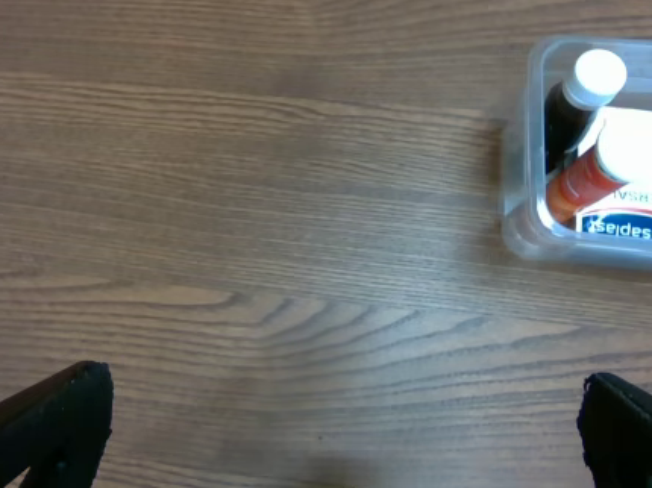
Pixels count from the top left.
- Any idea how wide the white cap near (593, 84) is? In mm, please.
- 28 mm
